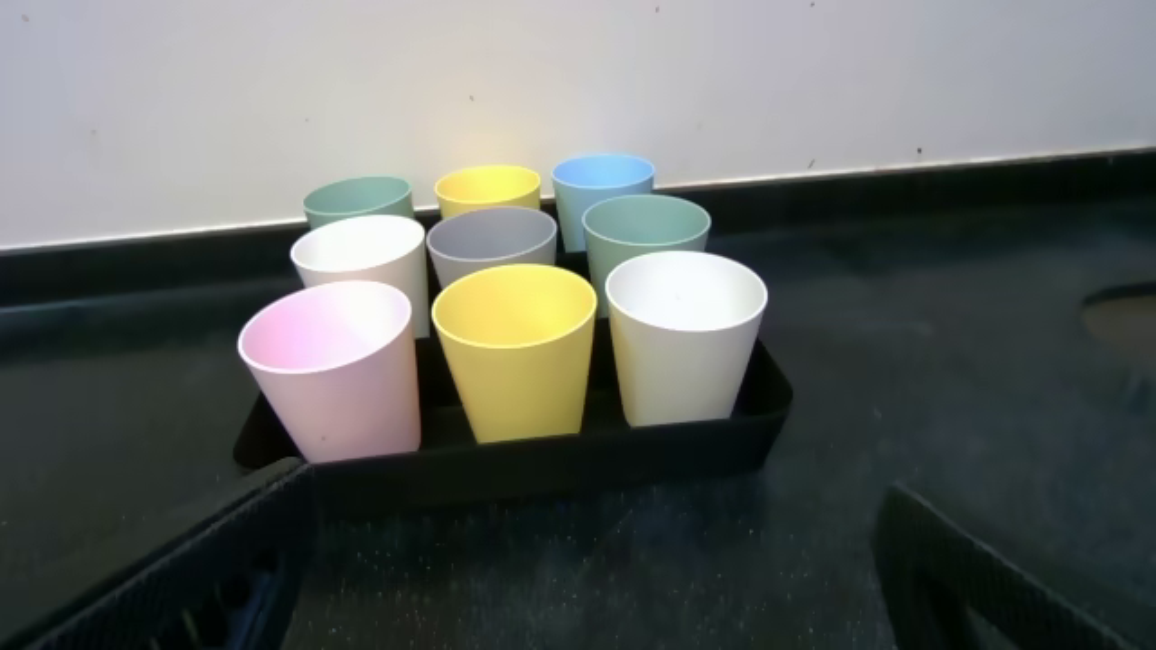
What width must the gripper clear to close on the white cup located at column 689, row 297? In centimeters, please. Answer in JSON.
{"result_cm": 6.4}
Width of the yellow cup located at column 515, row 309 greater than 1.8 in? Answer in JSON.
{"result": true}
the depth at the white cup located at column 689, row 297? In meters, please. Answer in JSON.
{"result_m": 0.302}
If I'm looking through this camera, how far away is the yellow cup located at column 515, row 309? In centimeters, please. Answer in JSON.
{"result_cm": 30.1}
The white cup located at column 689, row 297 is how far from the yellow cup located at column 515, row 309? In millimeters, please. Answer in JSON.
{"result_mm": 89}
